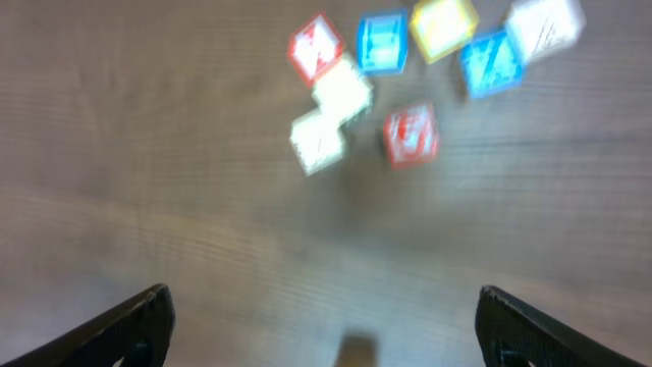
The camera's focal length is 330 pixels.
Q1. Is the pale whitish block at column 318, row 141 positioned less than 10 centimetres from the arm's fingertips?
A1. no

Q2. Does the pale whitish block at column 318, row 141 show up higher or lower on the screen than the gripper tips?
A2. higher

